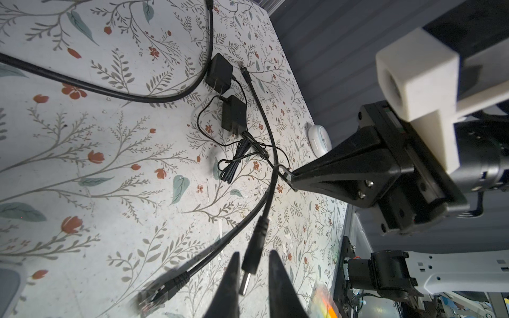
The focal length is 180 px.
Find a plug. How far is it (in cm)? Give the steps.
Location: (220, 74)
Edges: (210, 66), (230, 82)
Span in pixels = √((230 − 210)² + (82 − 66)²) = 26 px
Physical span ≈ 4.0 cm
Depth = focal length × physical span ÷ span in pixels = 180 × 4.0 ÷ 26 = 27.7 cm
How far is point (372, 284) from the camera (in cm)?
40.9
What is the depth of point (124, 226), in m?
0.159
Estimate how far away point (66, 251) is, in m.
0.130
